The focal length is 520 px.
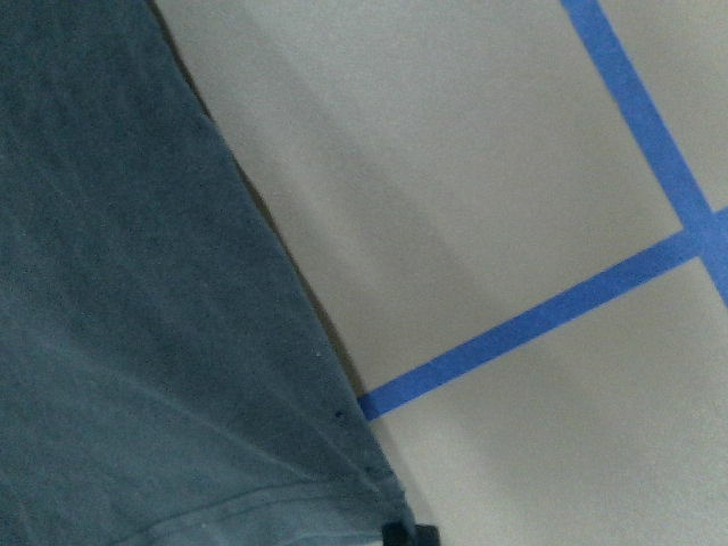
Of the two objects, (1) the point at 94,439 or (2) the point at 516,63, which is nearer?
(2) the point at 516,63

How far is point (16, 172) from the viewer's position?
0.204 meters

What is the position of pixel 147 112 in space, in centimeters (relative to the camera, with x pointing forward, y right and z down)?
(19.8, -8.2, -6.0)

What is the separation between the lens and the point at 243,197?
7.79 inches

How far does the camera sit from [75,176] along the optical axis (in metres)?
0.202

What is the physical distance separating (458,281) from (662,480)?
0.337 feet

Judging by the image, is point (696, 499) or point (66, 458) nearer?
point (696, 499)

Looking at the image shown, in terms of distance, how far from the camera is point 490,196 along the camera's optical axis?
7.38 inches

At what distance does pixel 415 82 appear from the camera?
0.611ft

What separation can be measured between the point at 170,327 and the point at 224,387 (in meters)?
0.031

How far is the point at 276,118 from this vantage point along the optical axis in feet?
0.640

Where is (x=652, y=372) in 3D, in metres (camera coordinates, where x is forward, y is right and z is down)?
(0.185, 0.101, 0.036)

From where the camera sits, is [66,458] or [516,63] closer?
[516,63]

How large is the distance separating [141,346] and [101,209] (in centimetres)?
5.5

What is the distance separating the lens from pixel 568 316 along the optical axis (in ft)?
0.612

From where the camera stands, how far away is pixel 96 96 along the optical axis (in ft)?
0.653

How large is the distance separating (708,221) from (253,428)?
0.175m

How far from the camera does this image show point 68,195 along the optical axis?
20.3cm

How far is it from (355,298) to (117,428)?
0.109m

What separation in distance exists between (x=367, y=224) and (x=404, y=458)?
9.2 cm

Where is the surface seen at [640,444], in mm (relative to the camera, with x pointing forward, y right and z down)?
(189, 100, 63)
